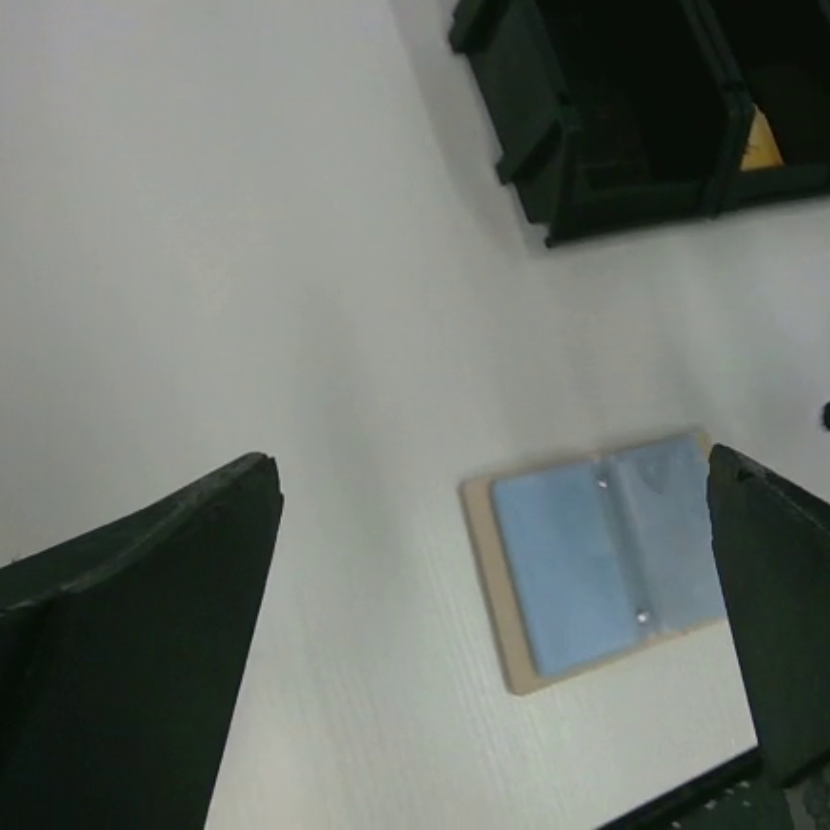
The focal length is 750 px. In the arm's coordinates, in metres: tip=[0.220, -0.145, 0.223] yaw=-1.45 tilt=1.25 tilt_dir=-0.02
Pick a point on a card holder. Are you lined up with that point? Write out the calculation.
Card holder: at (609, 554)
Going straight down, the gripper lands at: (310, 567)
Error right in the picture: about 0.152 m
Error up in the picture: about 0.012 m
Picture right, in the arm's axes = (cos(yaw), sin(yaw)) = (cos(-1.45), sin(-1.45)) = (0.121, -0.993)
Picture up, in the arm's axes = (-sin(yaw), cos(yaw)) = (0.993, 0.121)
Move = error right * picture right + error up * picture up = 0.152 * (0.121, -0.993) + 0.012 * (0.993, 0.121) = (0.030, -0.149) m
New position = tip + move = (0.220, -0.145) + (0.030, -0.149) = (0.250, -0.294) m
Distance to move = sqrt(0.030^2 + (-0.149)^2) = 0.152 m
Lined up (within 0.02 m)? 0.152 >= 0.02, so no
